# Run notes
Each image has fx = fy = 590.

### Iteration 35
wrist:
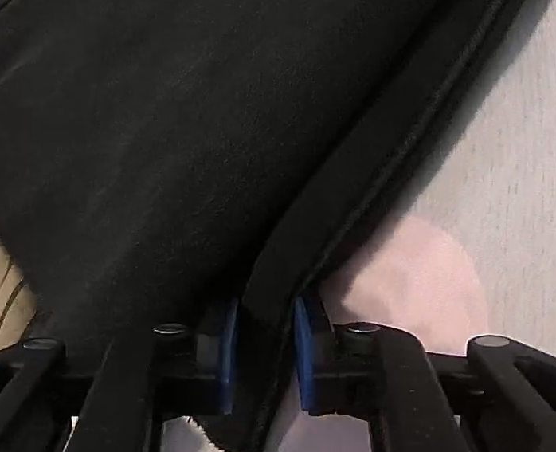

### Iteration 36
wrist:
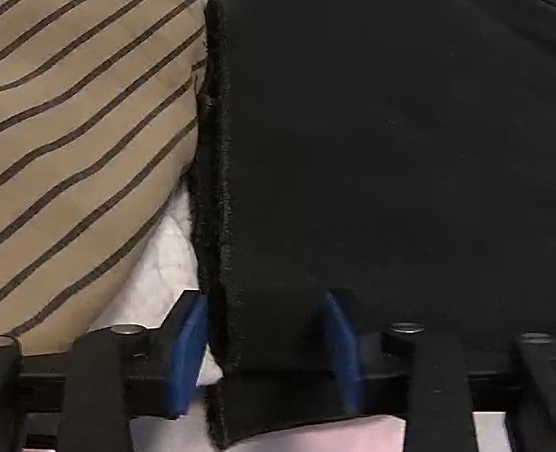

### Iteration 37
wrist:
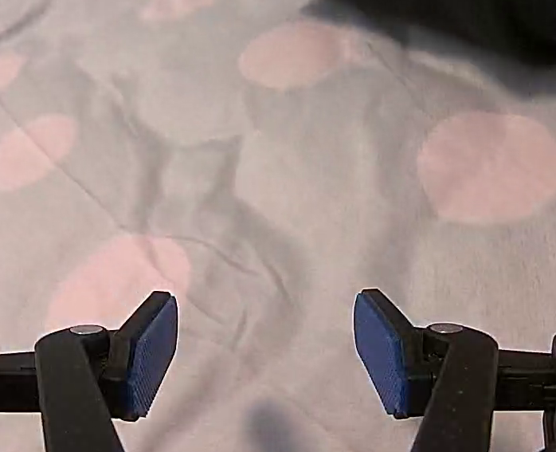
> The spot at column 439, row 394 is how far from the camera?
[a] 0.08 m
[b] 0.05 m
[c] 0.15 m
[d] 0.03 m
[a]
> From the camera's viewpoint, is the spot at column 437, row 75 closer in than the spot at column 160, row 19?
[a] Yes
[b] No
[a]
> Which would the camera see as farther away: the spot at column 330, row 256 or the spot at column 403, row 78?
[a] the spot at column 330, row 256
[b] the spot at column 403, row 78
[b]
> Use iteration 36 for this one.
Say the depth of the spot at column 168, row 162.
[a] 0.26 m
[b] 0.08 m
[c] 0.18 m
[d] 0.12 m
[c]
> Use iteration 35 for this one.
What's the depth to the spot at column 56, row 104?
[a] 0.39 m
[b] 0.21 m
[b]
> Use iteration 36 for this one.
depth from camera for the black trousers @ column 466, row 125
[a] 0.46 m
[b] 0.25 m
[b]
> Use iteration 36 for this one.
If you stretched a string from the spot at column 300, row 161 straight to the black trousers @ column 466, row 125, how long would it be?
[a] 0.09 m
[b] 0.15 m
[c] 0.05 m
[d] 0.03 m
[a]
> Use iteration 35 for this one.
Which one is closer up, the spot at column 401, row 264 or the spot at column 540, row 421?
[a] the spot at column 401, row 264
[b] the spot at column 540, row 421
[b]
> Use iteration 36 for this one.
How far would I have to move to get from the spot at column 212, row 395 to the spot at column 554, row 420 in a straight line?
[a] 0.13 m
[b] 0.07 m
[a]
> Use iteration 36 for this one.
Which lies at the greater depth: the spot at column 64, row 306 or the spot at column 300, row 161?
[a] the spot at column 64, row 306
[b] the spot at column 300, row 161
[b]
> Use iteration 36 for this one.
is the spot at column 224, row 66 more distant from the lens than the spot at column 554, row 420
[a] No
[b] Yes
[b]
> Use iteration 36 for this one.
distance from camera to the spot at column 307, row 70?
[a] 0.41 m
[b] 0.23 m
[b]
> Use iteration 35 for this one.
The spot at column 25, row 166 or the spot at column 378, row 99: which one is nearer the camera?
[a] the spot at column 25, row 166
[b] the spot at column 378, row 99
[b]
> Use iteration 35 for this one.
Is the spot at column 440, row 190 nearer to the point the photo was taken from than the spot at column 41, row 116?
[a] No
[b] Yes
[b]
